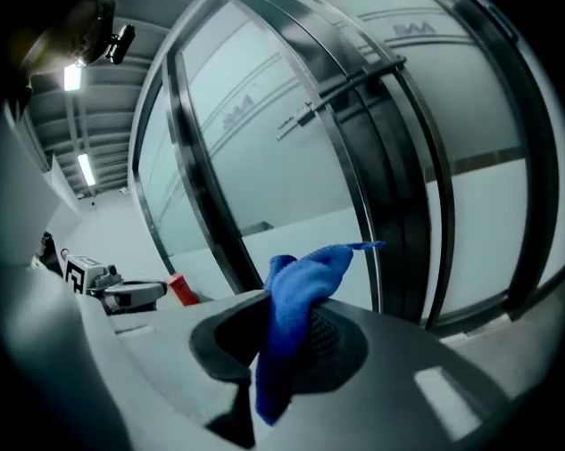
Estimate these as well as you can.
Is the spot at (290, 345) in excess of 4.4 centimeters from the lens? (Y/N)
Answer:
Y
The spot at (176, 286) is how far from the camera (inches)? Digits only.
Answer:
49.3
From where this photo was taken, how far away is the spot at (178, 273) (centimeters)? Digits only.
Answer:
184.4
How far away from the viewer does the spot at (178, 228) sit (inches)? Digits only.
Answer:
46.5
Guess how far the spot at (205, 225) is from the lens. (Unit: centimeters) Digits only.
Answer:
68.2
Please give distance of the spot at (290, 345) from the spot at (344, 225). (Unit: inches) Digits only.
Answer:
16.9
